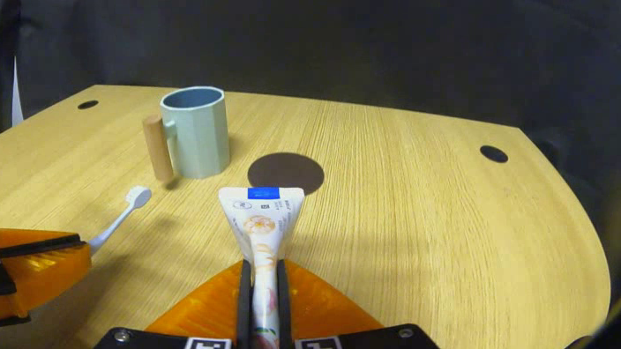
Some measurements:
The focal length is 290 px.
So how far is the spot at column 424, row 300 from the white toothpaste tube at column 261, row 219? (in m) A rough figure will do. Digits only.
0.16
Work out how far the spot at column 86, row 3 is from the spot at column 250, row 271. (in m) A rough figure will do. Digits only.
0.79
depth of the white toothpaste tube at column 261, row 219
(in m) A rough figure will do. Digits only.
0.15
